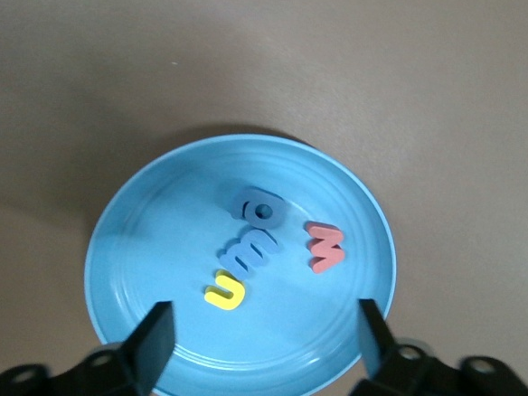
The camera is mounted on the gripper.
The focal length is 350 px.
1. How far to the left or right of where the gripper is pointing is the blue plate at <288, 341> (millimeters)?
Roughly 11 mm to the right.
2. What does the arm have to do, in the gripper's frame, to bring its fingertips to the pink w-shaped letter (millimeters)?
I'd say 37 mm to the right, 14 mm up and 76 mm forward.
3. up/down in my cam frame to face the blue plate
That's a move down.
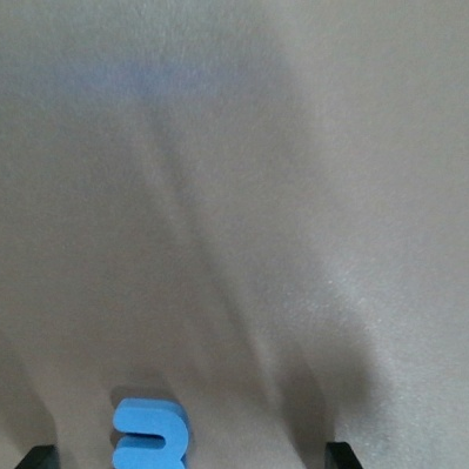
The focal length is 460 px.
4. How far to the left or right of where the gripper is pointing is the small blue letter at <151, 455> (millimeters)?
Roughly 12 mm to the left.
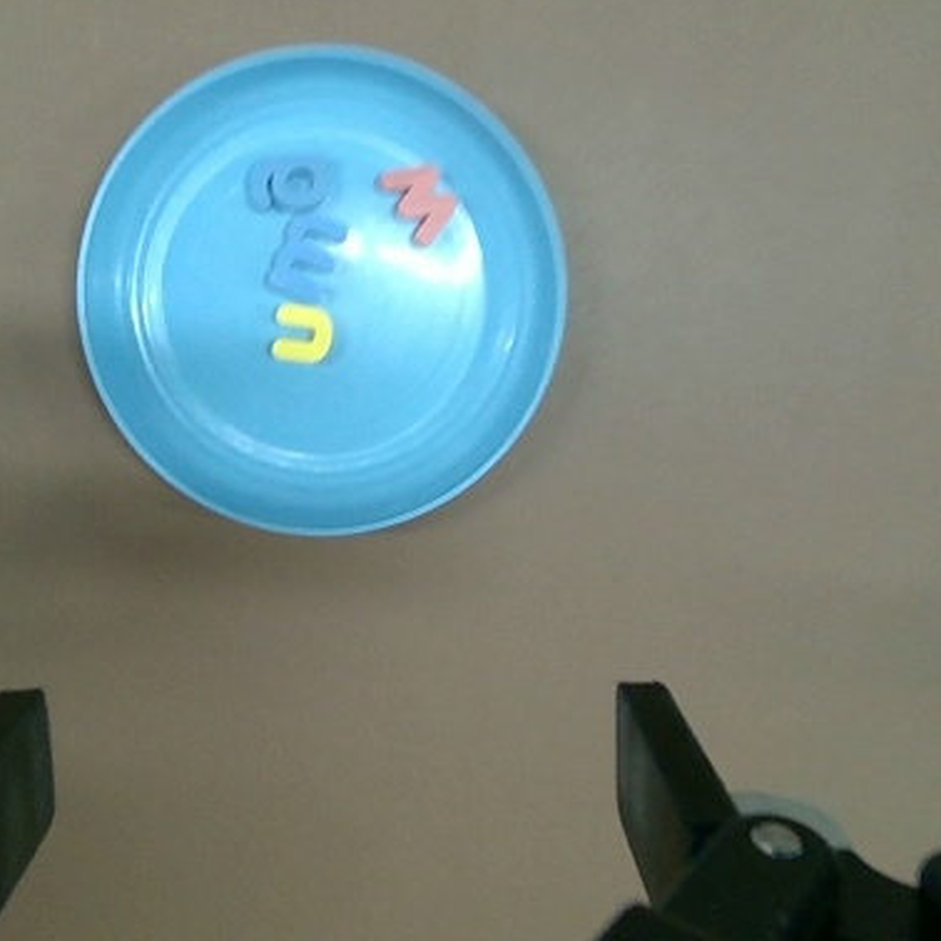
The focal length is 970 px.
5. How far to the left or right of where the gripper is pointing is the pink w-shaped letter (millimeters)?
Roughly 24 mm to the right.
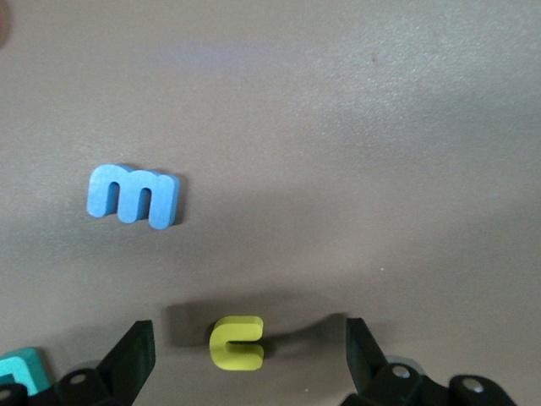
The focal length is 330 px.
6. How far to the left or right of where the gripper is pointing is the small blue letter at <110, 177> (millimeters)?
Roughly 59 mm to the left.
